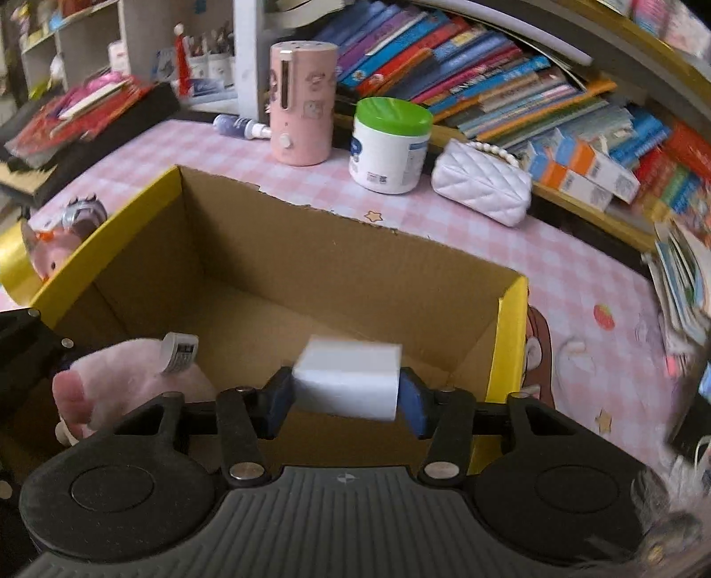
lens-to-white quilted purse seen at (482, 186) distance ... 34.8 cm
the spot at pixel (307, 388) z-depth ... 12.3 cm
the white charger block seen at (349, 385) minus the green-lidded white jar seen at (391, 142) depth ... -21.1 cm
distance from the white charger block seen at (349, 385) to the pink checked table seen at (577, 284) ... 35.6 cm
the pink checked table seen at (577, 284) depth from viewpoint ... 33.1 cm
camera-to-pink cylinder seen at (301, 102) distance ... 34.4 cm
